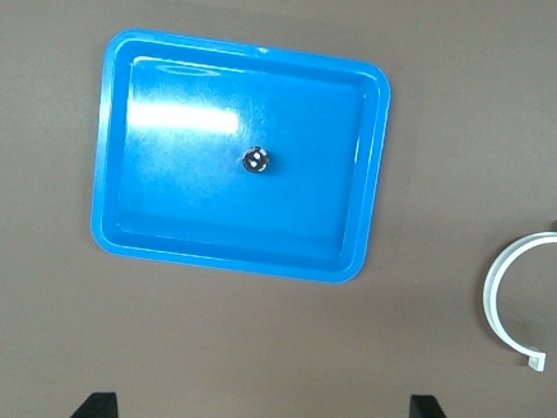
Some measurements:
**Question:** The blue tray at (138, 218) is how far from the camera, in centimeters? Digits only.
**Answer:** 62.1

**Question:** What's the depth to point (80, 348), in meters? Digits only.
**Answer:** 0.638

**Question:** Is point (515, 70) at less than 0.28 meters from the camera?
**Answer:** Nope

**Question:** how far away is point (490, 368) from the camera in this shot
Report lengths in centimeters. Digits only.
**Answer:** 64.3

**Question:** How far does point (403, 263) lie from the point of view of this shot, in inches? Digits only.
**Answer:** 24.8

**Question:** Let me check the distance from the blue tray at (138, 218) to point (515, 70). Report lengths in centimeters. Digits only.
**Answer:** 50.1

